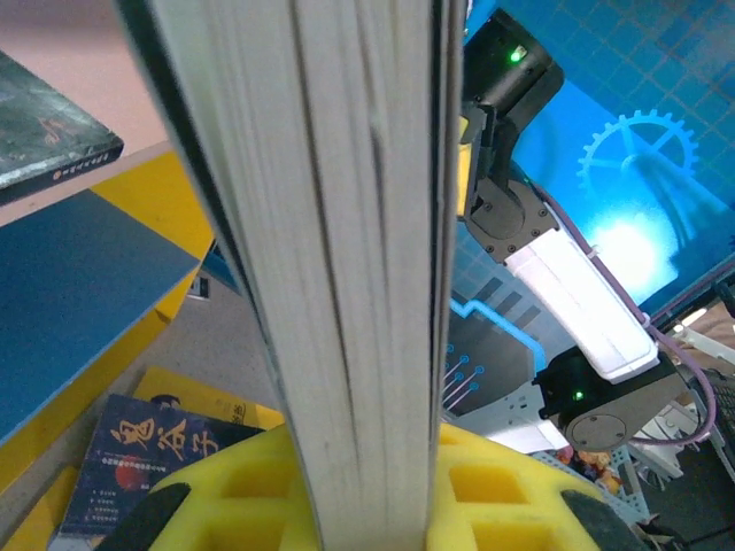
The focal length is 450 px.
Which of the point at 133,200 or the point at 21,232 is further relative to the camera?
the point at 133,200

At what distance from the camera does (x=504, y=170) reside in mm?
341

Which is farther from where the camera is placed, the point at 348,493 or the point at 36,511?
the point at 36,511

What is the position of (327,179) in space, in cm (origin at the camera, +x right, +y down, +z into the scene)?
(-0.4, -0.9, 4.0)

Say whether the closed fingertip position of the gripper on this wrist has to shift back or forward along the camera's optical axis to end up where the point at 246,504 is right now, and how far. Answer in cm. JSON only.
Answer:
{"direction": "back", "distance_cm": 3.5}

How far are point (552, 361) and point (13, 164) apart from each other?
19.88 inches

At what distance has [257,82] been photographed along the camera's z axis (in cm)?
3.8

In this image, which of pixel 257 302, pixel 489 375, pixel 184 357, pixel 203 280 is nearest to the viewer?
pixel 257 302

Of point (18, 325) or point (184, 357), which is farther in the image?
point (184, 357)

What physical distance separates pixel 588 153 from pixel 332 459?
70.4 cm

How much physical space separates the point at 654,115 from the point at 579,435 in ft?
1.456

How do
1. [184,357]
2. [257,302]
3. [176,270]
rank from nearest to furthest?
[257,302]
[176,270]
[184,357]

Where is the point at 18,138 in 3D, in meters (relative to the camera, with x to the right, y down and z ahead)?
(-0.165, -0.065, 0.209)

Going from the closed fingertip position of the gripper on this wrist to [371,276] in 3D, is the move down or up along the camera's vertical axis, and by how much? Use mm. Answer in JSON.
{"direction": "up", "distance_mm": 34}

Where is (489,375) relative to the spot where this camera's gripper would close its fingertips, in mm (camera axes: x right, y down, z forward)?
(234, 160, 765)

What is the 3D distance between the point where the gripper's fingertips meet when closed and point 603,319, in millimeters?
374

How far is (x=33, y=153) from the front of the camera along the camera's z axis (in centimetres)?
20.8

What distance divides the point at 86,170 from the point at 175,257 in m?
0.390

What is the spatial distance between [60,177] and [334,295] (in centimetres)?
23.3

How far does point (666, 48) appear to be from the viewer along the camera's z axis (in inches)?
22.24

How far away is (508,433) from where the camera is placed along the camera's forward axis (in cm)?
49.9

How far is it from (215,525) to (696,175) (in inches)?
29.94

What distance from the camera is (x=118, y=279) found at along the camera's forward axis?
529mm

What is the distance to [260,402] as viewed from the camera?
689mm

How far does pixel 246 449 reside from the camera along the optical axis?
7.3 cm

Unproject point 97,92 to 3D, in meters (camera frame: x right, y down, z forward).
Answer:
(-0.175, -0.118, 0.286)

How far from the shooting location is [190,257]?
623 millimetres
